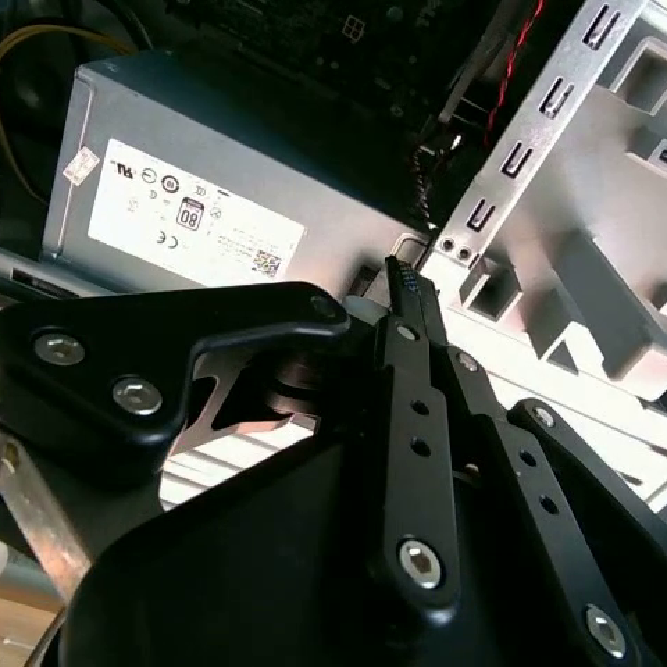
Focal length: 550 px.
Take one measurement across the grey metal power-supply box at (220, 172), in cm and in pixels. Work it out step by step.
Physical size ≈ 15.1 cm
Edge pixels: (57, 170), (410, 176)
Size in pixels = √((410 − 57)² + (176 − 170)²) = 353 px
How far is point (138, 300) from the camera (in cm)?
9.7
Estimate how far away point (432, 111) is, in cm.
31.9
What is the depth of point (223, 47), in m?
0.311
